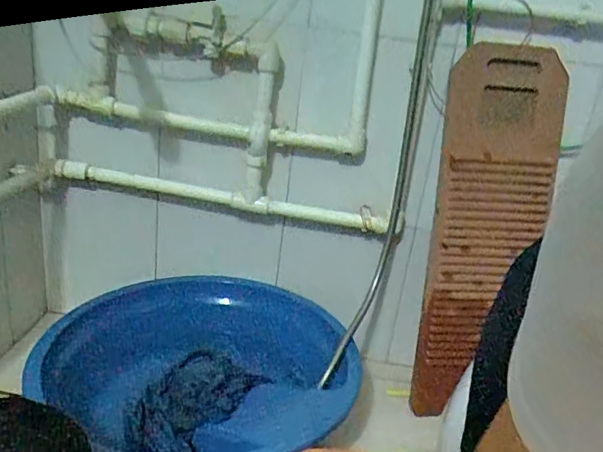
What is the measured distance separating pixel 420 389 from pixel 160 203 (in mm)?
613

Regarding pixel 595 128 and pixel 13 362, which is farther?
pixel 13 362

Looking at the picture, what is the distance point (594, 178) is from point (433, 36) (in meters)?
0.368

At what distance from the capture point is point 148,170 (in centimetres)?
119.1

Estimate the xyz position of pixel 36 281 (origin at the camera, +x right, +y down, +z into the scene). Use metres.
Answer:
(-0.562, 0.118, 1.108)

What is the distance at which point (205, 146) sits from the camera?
1.034 meters

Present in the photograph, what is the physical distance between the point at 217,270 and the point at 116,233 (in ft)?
0.779

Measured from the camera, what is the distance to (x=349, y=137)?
0.947m

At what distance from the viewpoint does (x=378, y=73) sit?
900 mm

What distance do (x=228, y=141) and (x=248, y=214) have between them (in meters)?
0.146

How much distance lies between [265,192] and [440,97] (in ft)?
1.193

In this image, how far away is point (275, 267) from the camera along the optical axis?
1112mm

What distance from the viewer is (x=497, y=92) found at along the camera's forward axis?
33.93 inches

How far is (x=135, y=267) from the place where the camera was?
1.237 meters

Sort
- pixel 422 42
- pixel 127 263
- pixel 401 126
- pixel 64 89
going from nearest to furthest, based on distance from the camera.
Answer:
pixel 422 42, pixel 64 89, pixel 401 126, pixel 127 263

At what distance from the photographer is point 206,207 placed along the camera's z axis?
101.9 centimetres

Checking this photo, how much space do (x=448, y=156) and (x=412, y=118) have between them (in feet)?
0.290

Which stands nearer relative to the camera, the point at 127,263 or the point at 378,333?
the point at 378,333

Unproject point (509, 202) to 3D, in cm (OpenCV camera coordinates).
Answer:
(36.3, -4.1, 91.3)

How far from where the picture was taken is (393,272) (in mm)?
1043

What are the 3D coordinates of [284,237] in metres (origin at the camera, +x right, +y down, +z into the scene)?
(-0.034, 0.023, 1.060)

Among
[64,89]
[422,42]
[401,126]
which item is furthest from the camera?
[401,126]

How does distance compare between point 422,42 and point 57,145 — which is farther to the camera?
point 57,145
